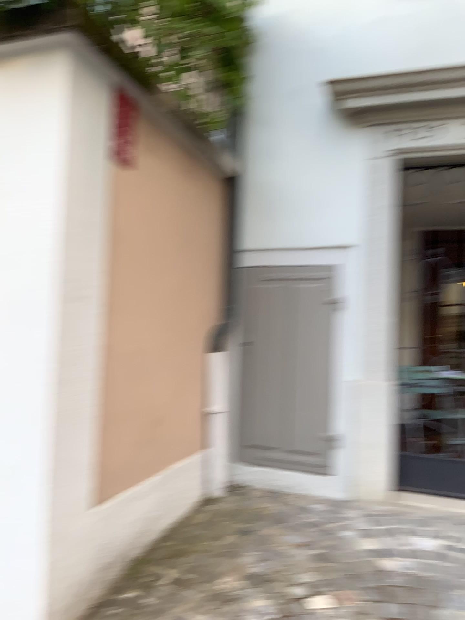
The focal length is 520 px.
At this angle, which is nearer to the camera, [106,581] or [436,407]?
[106,581]

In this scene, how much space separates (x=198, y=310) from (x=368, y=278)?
3.47 ft

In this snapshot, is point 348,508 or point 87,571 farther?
point 348,508

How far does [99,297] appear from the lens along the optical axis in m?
1.87

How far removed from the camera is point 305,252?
3.25m

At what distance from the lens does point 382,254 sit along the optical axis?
9.91ft

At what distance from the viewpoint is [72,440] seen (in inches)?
69.7

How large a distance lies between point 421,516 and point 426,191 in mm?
2353

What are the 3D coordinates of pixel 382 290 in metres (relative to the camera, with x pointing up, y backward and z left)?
(0.07, -3.02, -0.88)

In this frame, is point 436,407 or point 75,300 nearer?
point 75,300

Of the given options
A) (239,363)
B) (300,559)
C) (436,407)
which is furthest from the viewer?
(239,363)

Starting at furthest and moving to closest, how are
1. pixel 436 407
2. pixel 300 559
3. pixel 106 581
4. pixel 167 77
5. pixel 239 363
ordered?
pixel 239 363 → pixel 436 407 → pixel 300 559 → pixel 167 77 → pixel 106 581

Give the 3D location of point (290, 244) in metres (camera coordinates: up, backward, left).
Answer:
(0.37, -3.29, -0.38)

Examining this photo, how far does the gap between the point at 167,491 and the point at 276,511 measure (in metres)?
0.71

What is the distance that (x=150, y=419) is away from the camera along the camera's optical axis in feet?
7.45

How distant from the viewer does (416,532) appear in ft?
8.31

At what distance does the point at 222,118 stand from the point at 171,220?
79 centimetres

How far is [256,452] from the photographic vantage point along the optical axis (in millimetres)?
3305

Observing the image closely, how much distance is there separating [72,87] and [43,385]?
1.05m

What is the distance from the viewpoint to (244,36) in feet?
10.2

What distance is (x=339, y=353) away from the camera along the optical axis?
3.12 metres

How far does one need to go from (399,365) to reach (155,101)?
1.92 m

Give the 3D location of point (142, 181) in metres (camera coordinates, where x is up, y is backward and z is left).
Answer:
(0.51, -2.16, 0.37)
